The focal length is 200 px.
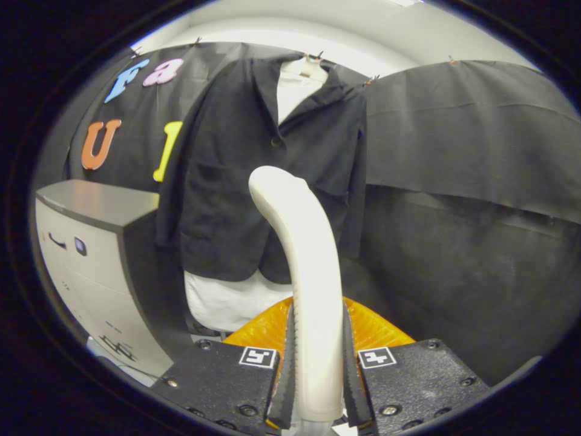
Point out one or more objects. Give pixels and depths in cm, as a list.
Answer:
- steamer handle (309, 272): 10.7 cm

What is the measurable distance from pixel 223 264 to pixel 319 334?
0.30m

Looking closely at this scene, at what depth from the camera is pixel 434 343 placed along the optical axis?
0.05 meters

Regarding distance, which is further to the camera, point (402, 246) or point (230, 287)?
point (402, 246)

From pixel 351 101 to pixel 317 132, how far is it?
0.16 metres

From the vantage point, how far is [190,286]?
35.5cm

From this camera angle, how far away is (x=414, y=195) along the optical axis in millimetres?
507

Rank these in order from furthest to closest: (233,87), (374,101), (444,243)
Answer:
(374,101)
(444,243)
(233,87)

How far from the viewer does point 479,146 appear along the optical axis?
287 millimetres

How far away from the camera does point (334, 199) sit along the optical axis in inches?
15.77

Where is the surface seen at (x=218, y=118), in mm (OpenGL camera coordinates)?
(-150, 217, -313)

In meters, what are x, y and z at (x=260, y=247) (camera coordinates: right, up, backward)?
(-0.057, -0.062, -0.359)

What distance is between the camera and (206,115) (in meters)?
0.31

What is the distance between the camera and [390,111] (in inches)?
24.22

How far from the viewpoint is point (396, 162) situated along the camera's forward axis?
57.9 centimetres

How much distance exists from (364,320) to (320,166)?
0.35m

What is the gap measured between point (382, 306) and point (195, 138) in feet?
2.52
